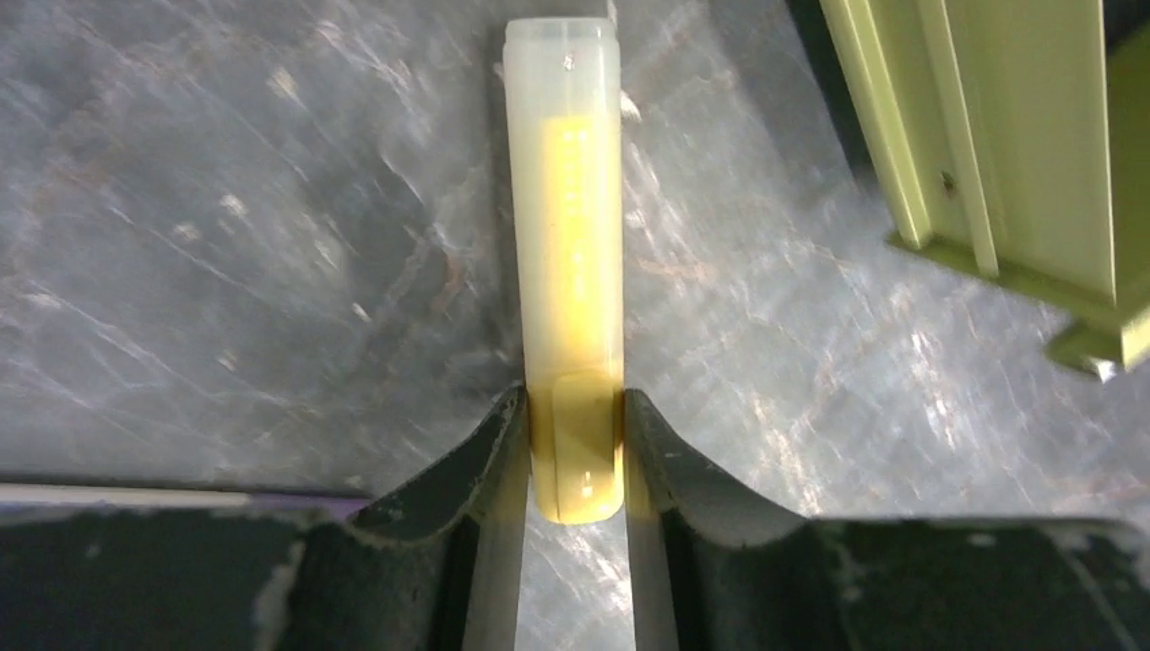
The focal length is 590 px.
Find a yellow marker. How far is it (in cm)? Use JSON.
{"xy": [560, 53], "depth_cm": 11.1}
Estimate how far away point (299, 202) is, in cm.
12.1
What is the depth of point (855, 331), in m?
0.174
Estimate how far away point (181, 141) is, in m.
0.112
